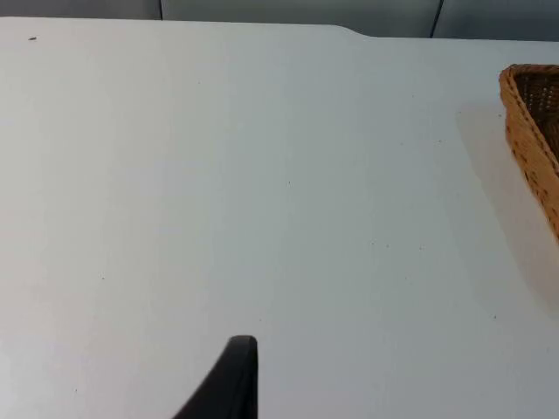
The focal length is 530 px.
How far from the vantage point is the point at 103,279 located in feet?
1.529

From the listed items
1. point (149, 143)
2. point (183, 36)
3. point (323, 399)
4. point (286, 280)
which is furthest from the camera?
point (183, 36)

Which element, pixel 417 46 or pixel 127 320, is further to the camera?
pixel 417 46

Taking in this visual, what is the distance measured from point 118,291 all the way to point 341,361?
0.645ft

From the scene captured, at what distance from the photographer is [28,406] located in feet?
1.283

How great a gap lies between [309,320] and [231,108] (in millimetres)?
296

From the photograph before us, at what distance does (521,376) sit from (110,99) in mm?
515

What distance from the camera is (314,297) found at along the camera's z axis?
467 millimetres

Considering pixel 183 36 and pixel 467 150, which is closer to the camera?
pixel 467 150

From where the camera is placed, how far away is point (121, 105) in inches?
24.67

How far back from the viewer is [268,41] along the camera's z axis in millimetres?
738

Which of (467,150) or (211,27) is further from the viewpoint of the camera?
(211,27)

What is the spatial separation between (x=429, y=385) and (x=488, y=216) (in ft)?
0.668

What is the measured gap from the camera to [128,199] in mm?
530

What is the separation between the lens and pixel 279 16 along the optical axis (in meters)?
0.810

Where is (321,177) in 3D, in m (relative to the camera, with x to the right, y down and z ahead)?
(0.042, -0.044, 0.567)

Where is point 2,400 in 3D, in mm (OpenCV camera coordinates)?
(-204, 132, 393)

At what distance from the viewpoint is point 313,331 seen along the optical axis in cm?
44.5

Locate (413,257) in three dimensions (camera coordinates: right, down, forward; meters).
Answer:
(0.123, 0.036, 0.503)

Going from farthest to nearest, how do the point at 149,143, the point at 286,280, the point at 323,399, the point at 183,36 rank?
the point at 183,36 > the point at 149,143 > the point at 286,280 > the point at 323,399

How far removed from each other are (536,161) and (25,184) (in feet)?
1.670

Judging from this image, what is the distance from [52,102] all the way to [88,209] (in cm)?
18.0

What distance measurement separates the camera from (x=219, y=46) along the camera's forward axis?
0.723 metres
